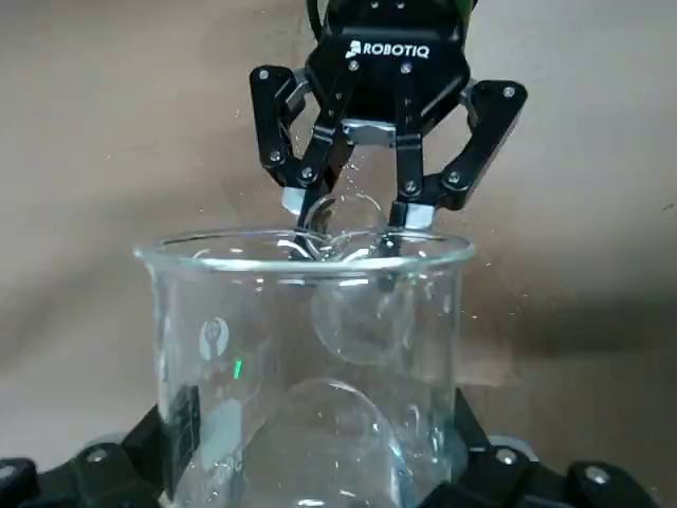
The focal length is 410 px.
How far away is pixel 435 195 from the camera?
181 millimetres

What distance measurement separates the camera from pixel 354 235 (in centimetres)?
19.0

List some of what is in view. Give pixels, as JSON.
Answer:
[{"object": "beaker", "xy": [308, 361]}]

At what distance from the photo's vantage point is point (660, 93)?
366 mm

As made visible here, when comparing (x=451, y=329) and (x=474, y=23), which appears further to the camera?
(x=474, y=23)

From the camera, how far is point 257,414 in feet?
0.654

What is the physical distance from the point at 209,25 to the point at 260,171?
0.648ft

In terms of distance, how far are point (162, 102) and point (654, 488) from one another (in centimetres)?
52.0

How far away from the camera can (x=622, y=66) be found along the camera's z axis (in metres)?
0.379

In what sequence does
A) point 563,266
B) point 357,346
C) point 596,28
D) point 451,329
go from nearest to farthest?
point 357,346
point 451,329
point 563,266
point 596,28

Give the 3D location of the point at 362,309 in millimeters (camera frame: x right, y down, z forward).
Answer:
(12, 28, 234)

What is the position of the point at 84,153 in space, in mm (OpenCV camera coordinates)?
(-254, -105, 403)

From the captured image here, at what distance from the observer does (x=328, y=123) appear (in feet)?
0.627

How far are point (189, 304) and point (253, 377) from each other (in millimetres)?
49

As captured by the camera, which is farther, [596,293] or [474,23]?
[474,23]

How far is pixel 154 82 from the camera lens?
42.4 centimetres

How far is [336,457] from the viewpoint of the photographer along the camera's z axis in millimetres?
203

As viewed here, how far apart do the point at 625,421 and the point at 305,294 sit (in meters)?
0.248
